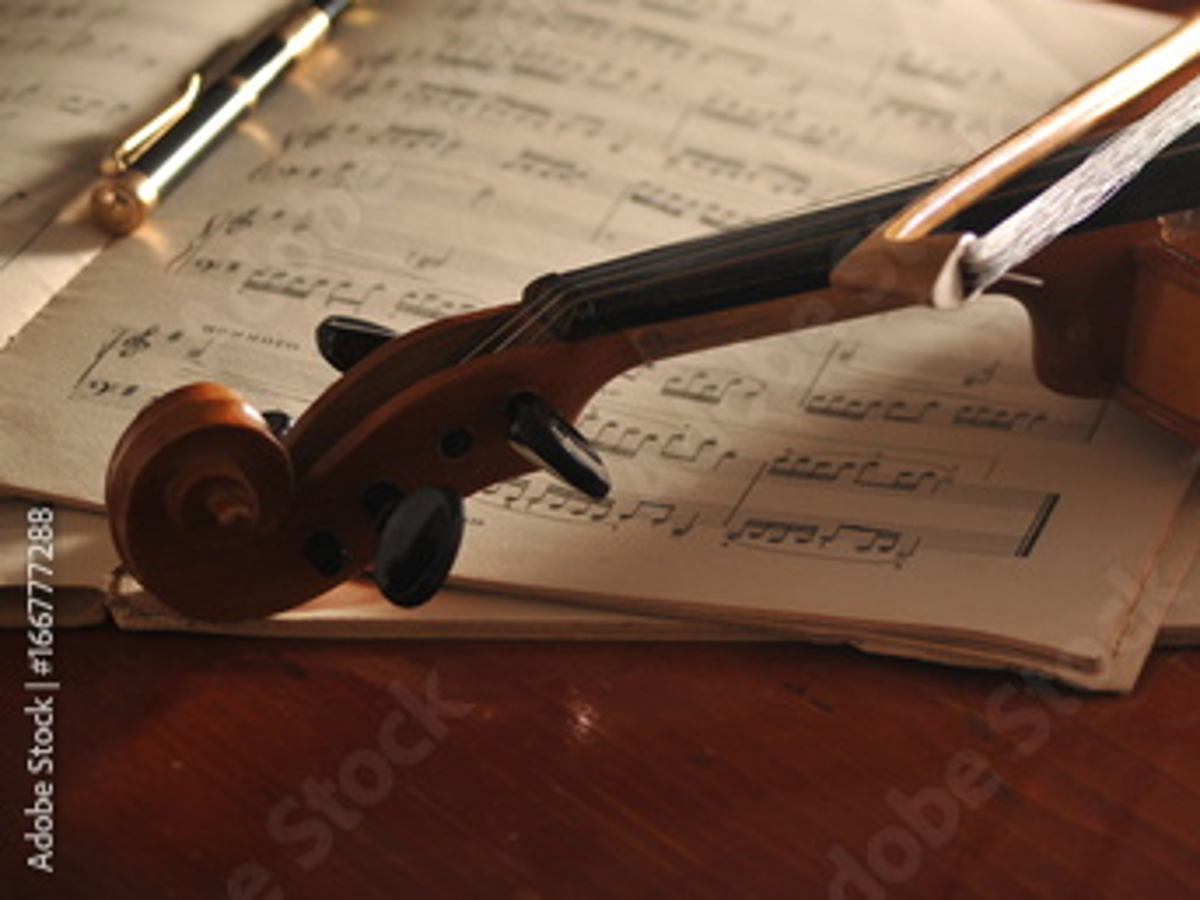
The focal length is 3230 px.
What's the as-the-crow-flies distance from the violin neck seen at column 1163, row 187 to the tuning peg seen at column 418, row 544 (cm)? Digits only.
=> 19.6
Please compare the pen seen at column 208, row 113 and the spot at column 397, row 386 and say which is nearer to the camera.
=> spot at column 397, row 386
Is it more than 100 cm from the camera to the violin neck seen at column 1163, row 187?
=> nope
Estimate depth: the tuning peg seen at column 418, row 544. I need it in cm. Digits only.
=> 67.9
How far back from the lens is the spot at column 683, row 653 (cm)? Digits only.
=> 71.8
